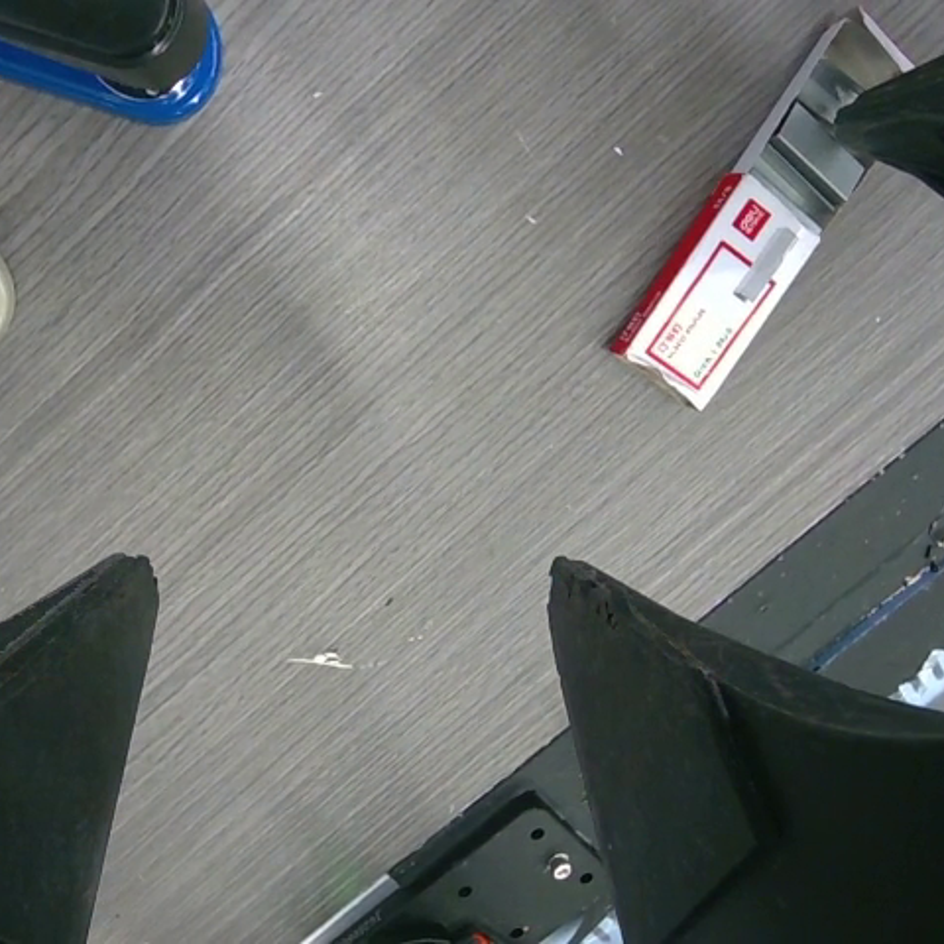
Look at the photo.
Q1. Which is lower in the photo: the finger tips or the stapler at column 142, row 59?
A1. In the photo, the finger tips appear lower than the stapler at column 142, row 59.

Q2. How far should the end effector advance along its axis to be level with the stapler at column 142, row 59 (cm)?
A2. Approximately 8.6 cm.

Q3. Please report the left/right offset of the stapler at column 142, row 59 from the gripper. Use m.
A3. Roughly 0.042 m left.

